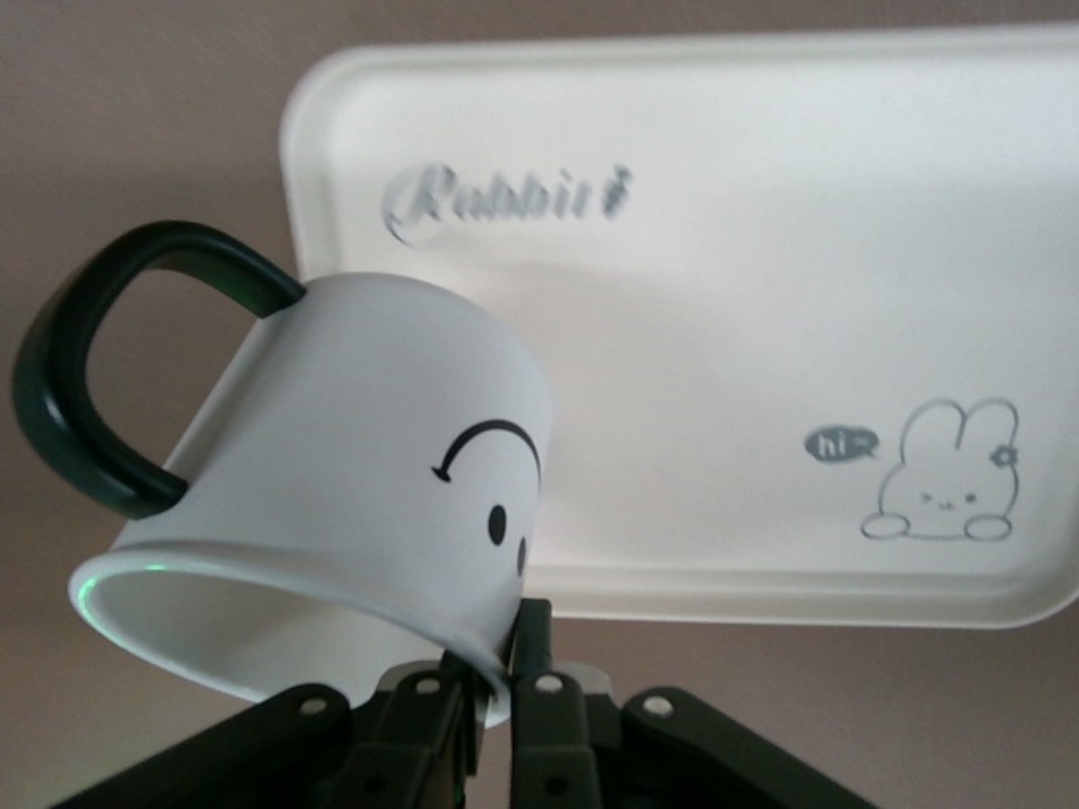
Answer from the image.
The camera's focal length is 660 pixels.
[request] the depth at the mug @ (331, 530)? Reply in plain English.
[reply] The mug @ (331, 530) lies at roughly 11.4 centimeters from the camera.
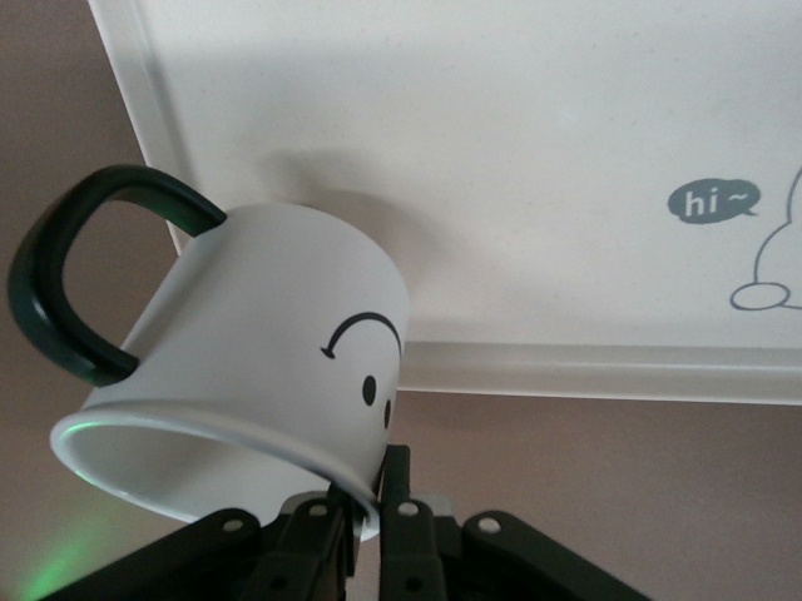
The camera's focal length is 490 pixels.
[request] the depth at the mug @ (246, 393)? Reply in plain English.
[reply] The mug @ (246, 393) lies at roughly 11.4 centimeters from the camera.
